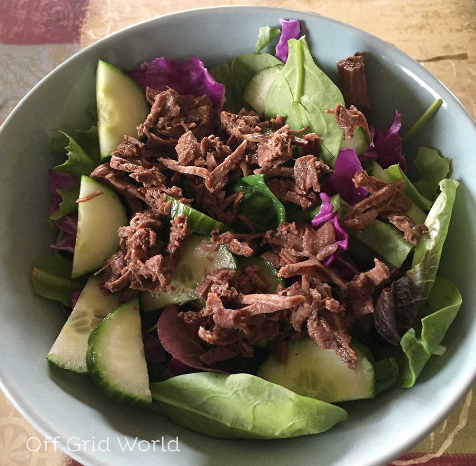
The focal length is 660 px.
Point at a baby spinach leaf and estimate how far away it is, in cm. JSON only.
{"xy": [242, 406], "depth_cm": 24.8}
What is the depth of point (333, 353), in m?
0.26
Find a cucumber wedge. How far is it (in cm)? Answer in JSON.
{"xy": [327, 372], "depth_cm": 25.9}
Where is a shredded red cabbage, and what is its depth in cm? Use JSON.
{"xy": [180, 78], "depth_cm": 31.6}
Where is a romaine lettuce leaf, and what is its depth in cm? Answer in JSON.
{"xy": [419, 274], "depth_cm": 25.9}
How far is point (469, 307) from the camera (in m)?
0.26
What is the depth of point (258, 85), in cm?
31.2
